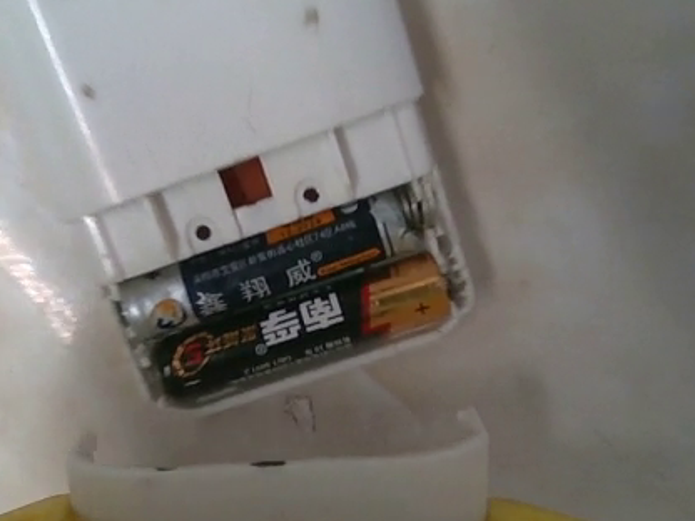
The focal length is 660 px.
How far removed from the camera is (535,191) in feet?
0.350

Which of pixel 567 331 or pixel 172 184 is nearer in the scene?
pixel 172 184

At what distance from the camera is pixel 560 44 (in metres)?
0.103

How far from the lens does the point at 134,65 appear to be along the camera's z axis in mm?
81

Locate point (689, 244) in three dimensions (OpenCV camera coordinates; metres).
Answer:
(0.054, -0.002, 0.110)

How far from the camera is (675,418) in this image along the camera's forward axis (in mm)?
115

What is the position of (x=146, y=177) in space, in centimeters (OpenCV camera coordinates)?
(-2.6, -1.1, 8.4)

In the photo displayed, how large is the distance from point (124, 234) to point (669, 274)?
8.5cm

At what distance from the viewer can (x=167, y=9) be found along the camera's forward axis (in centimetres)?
8.0

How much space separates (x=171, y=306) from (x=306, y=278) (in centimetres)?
2.0

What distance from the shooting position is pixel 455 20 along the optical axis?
0.101m

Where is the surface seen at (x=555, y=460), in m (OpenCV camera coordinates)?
(0.035, 0.034, 0.115)

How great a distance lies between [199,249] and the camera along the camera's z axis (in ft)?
0.297

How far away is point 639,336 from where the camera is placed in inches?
4.43

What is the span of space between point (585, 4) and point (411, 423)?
7.0cm

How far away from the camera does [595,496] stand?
117 mm

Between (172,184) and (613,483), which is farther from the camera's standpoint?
(613,483)

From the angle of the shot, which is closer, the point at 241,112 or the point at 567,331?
the point at 241,112

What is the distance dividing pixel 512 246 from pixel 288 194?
39 millimetres

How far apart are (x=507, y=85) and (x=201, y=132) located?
48 millimetres
